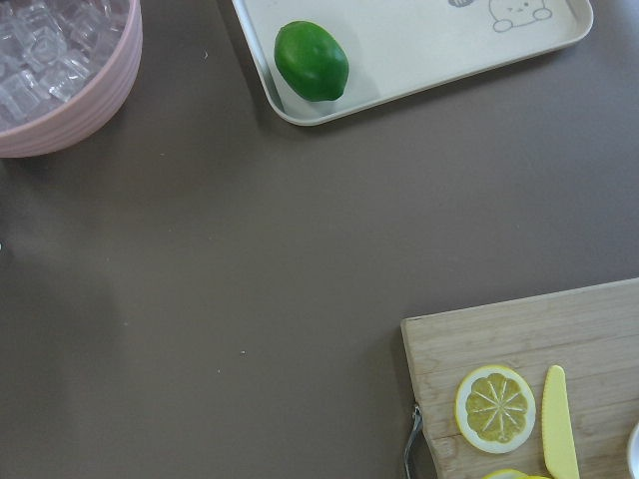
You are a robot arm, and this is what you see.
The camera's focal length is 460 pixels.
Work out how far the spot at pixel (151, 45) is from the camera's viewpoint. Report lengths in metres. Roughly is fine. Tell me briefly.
Looks like 0.40 m.

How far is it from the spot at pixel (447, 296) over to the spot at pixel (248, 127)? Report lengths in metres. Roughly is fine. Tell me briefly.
Around 0.21 m, point to point.

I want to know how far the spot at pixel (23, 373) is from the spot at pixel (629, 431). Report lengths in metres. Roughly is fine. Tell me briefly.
Looks like 0.44 m.

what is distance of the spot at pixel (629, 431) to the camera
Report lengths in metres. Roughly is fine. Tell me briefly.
Looks like 0.33 m.

